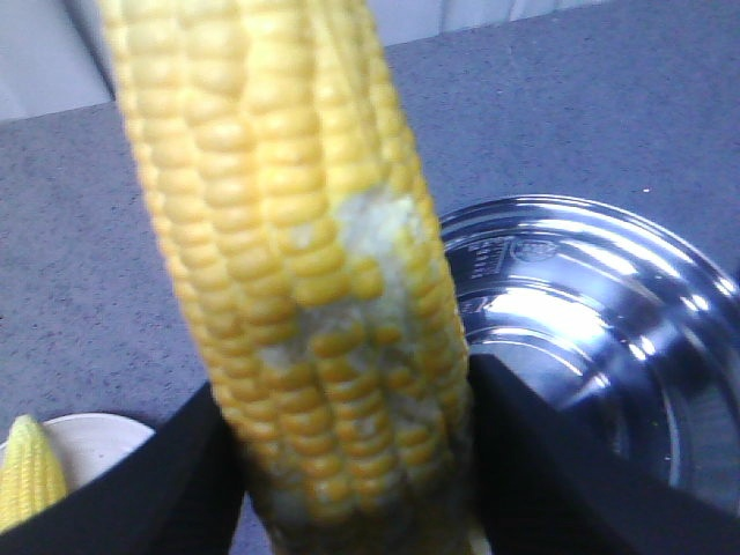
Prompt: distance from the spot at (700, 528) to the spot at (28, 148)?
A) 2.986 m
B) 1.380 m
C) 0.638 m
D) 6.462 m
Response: C

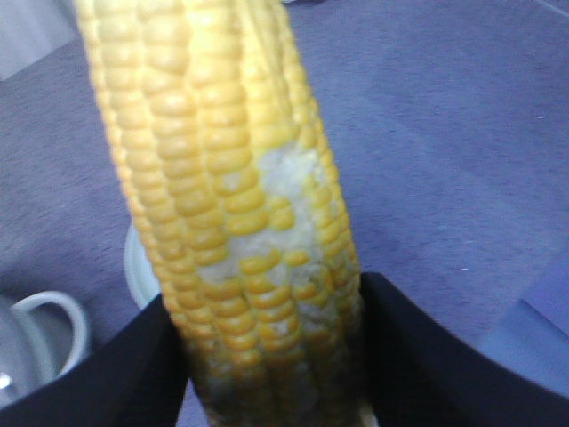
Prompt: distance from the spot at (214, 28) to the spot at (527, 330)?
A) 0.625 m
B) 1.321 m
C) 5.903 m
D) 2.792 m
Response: B

